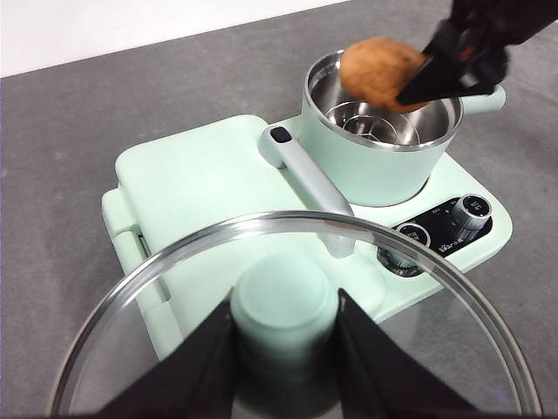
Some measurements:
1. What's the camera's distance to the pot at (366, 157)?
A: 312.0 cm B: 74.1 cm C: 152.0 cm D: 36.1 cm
D
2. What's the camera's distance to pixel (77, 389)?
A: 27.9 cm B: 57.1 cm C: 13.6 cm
C
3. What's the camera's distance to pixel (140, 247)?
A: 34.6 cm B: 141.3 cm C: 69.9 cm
A
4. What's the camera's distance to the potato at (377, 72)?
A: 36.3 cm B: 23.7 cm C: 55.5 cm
A
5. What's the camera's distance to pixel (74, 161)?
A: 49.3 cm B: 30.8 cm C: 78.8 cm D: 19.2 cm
A
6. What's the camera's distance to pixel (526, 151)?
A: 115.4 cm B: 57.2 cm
B
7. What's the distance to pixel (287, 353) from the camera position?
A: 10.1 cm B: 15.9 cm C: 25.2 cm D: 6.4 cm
A
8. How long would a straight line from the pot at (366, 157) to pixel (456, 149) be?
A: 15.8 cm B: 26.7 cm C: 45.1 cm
B
